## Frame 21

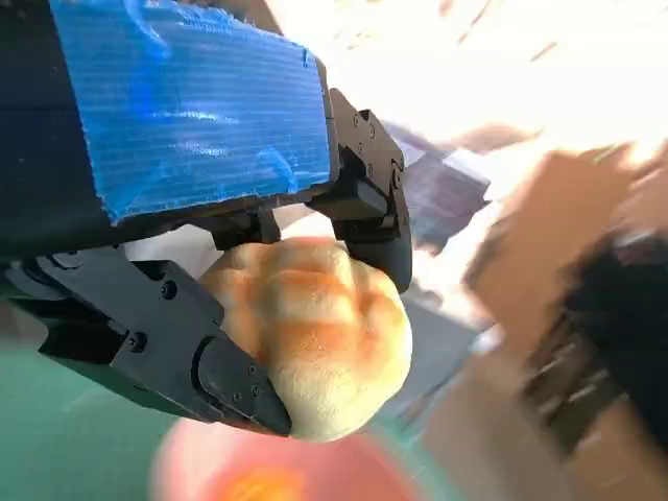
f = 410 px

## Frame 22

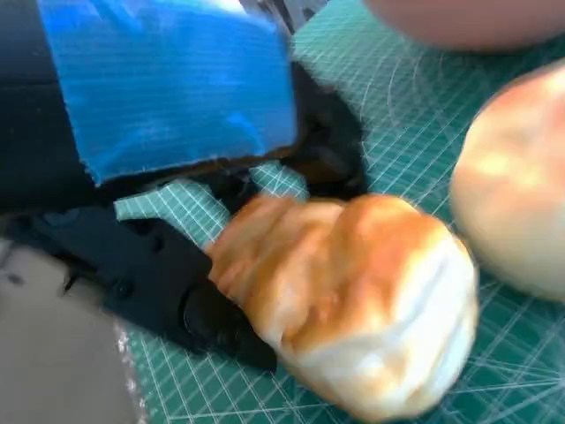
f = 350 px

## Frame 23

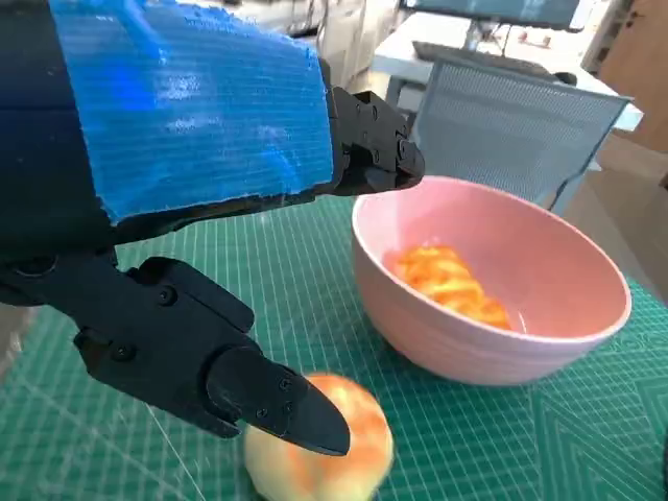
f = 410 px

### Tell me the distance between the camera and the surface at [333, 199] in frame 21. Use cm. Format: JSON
{"answer_cm": 10.4}

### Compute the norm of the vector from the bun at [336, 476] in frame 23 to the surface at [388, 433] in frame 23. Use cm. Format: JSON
{"answer_cm": 4.0}

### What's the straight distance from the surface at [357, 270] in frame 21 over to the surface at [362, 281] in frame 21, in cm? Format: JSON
{"answer_cm": 0.4}

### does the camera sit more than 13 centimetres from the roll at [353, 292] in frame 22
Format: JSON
{"answer": false}

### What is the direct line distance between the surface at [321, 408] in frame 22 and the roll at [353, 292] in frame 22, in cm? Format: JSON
{"answer_cm": 6.8}

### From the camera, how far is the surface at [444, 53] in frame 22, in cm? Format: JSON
{"answer_cm": 21.6}

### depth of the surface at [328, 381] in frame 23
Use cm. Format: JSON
{"answer_cm": 22.9}

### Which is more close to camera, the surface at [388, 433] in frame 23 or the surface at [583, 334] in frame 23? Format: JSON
{"answer": "surface at [388, 433] in frame 23"}

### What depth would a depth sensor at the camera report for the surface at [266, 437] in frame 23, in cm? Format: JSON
{"answer_cm": 20.3}

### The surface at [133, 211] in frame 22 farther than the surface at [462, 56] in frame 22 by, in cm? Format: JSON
{"answer_cm": 9.6}

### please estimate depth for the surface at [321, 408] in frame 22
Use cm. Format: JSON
{"answer_cm": 12.4}

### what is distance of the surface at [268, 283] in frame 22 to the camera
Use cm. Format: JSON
{"answer_cm": 9.2}

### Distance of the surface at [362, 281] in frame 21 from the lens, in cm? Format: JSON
{"answer_cm": 12.6}

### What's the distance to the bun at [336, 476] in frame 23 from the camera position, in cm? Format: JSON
{"answer_cm": 19.4}

